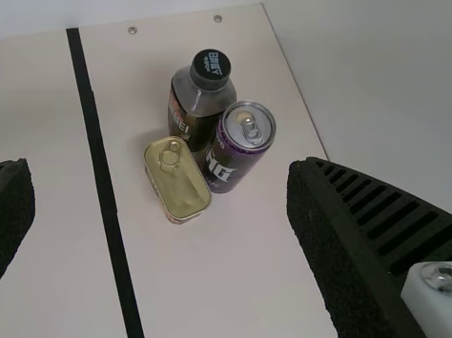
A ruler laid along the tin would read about 10.2 centimeters.
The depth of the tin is 44.5 centimeters.
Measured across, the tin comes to 5.9 centimeters.
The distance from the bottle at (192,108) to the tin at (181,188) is 10.2 centimeters.
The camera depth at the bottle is 40.3 centimeters.
